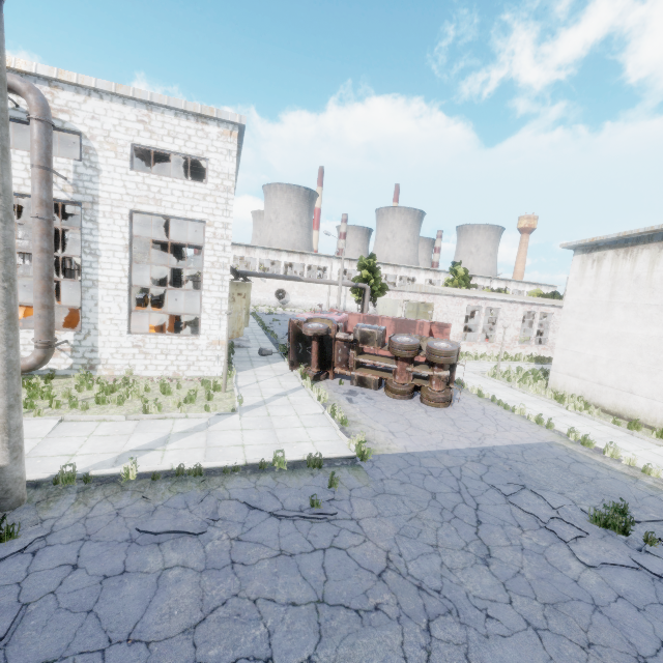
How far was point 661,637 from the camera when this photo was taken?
495 centimetres

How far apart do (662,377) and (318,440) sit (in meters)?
14.8

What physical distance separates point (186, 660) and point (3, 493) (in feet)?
15.6

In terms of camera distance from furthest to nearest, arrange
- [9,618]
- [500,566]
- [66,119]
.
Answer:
[66,119] → [500,566] → [9,618]

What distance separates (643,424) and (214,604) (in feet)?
59.1

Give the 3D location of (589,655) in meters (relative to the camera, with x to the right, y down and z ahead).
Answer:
(3.58, 4.49, 4.59)

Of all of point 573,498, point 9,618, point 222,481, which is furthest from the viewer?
point 573,498

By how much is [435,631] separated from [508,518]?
11.8 ft

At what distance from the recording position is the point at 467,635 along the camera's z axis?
470 centimetres

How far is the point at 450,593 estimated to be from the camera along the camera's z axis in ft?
17.5

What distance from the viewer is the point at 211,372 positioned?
606 inches

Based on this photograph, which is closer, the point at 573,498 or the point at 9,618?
the point at 9,618

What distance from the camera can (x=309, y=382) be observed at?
14.6 meters

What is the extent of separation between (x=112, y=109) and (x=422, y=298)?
88.8ft

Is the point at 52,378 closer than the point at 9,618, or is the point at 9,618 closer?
the point at 9,618

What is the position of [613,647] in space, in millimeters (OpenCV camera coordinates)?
(4025, 4512, 4727)

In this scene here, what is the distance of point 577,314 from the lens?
17.3 m

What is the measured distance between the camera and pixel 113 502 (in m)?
6.59

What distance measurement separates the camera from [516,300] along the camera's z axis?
1146 inches

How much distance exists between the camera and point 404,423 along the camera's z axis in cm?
1216

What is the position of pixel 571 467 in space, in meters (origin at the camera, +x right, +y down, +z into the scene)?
(7.25, 4.12, 10.02)

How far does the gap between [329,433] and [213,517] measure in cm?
483
